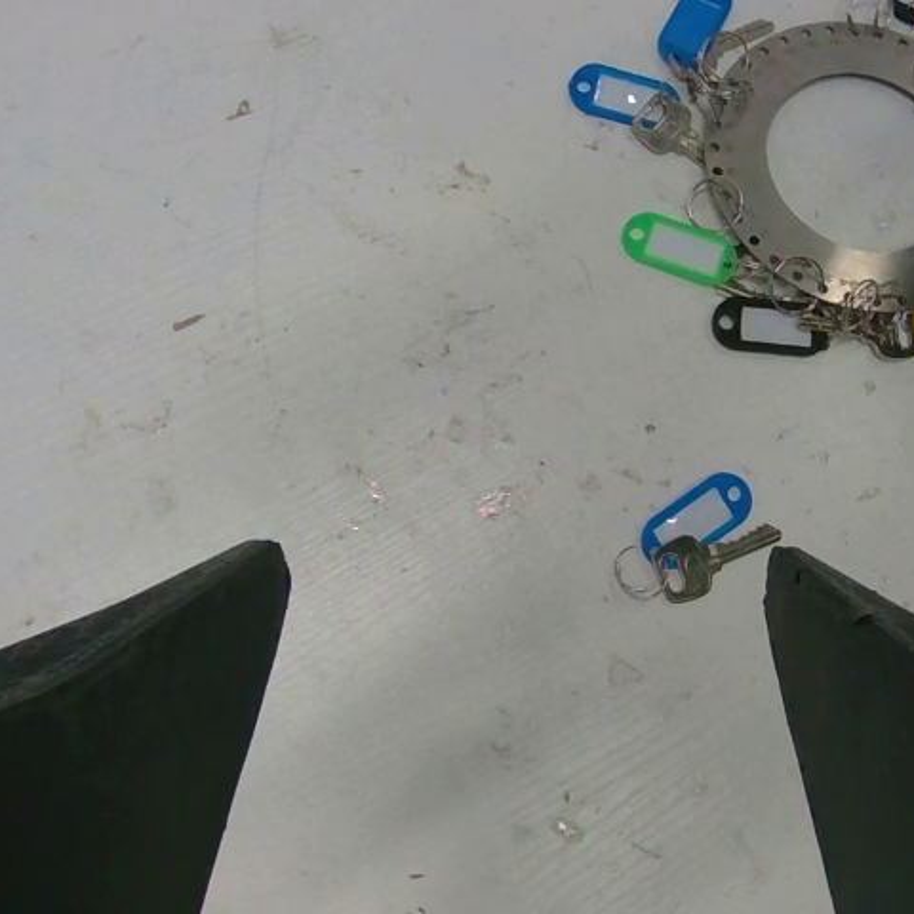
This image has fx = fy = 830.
To keep the green tag at (671, 246) in view, which half of the photo should you cover, the right or left? Answer in JSON. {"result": "left"}
If the green tag at (671, 246) were pushed directly toward the centre of the photo, which way would it move in the image, left or right? Answer in JSON. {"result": "left"}
